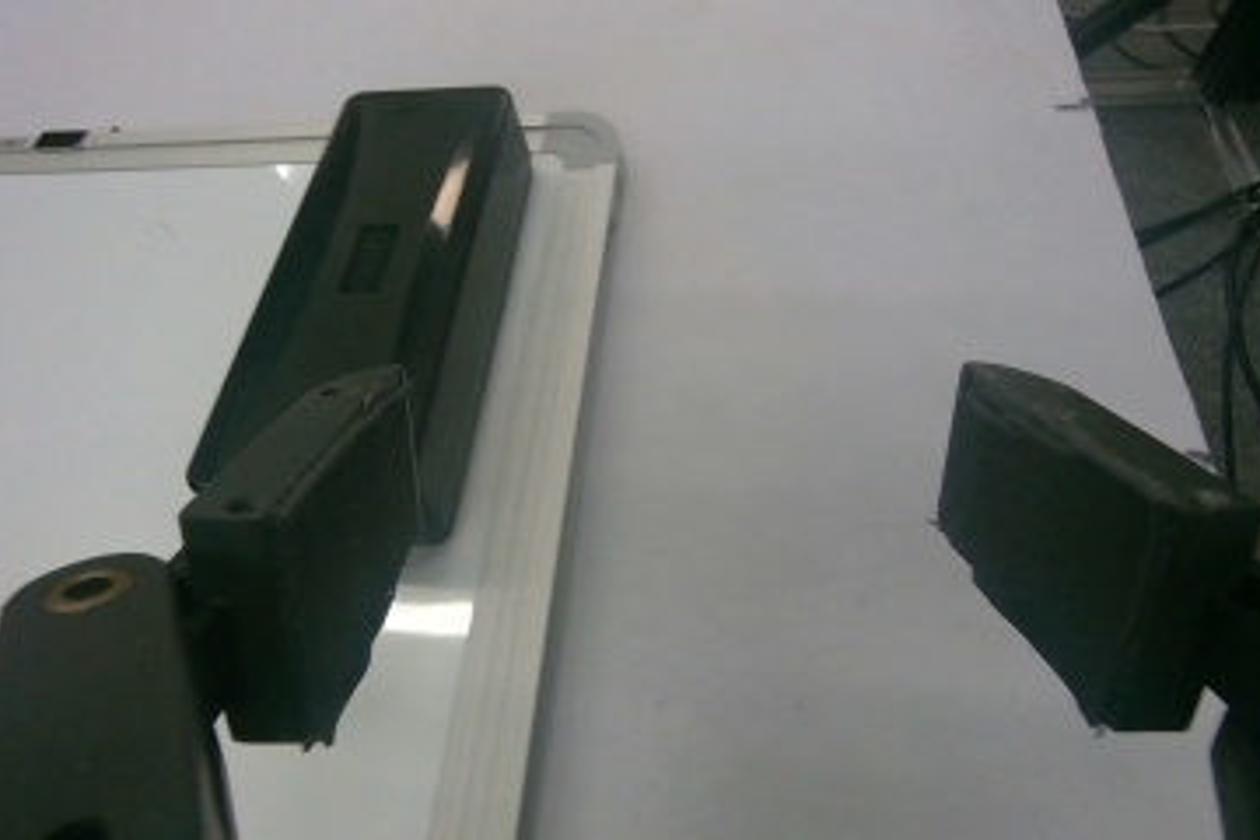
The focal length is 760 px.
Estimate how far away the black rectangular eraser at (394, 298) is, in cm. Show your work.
Actual size ~ 5.6 cm
Edges: (275, 269), (499, 324)
Size in the image = sqrt((499 - 275)**2 + (324 - 269)**2) = 231 px
Distance = focal length * actual size / size in the image = 760 * 5.6 / 231 = 18.4 cm
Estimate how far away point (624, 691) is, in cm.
16.1
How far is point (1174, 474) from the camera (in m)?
0.072
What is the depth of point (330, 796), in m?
0.155
